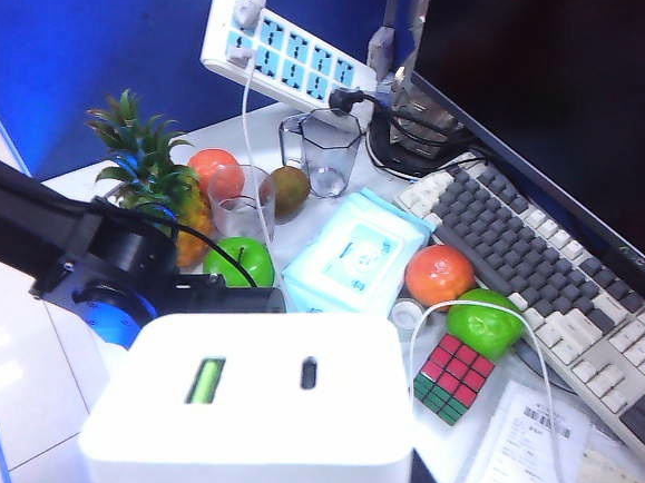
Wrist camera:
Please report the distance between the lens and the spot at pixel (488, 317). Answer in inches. 21.0
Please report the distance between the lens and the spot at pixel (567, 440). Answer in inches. 20.8
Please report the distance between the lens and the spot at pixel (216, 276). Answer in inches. 14.1
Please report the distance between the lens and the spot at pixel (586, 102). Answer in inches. 16.9
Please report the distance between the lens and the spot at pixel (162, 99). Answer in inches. 28.2
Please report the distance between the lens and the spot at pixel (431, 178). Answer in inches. 27.1
